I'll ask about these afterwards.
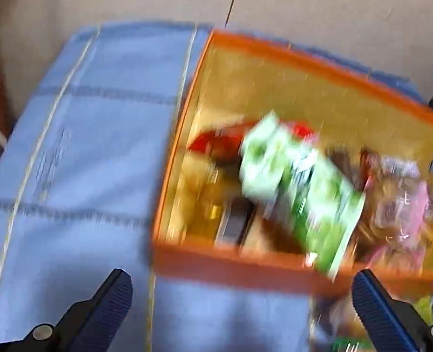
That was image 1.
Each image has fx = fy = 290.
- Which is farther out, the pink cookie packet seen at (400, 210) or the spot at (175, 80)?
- The spot at (175, 80).
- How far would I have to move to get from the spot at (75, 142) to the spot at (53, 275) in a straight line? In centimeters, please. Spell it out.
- Fourteen centimetres.
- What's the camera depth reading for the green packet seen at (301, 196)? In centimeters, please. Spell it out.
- Eighteen centimetres.
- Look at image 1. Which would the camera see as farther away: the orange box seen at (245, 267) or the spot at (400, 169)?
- The spot at (400, 169).
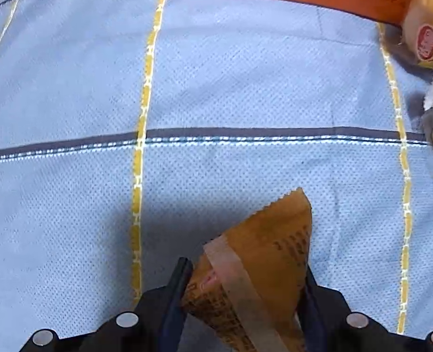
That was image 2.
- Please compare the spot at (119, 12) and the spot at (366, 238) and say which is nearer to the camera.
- The spot at (366, 238).
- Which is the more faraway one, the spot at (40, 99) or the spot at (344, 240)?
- The spot at (40, 99).
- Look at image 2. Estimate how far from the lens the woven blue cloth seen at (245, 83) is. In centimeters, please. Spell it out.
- Seventeen centimetres.
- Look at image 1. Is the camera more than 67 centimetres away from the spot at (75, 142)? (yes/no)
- No.
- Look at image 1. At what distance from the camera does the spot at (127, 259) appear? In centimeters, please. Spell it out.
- Twenty-four centimetres.
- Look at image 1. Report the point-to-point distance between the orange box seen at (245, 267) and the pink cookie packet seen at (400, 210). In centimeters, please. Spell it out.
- Fifteen centimetres.
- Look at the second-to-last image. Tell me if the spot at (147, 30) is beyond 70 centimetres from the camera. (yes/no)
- No.
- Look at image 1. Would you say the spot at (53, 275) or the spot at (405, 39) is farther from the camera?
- The spot at (405, 39).
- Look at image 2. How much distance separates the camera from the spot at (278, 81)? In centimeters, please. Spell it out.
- Seventeen centimetres.
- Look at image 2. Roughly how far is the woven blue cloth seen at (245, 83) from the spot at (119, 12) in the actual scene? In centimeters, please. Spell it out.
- Eleven centimetres.
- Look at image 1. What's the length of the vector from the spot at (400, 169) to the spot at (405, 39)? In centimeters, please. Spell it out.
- Twenty-two centimetres.
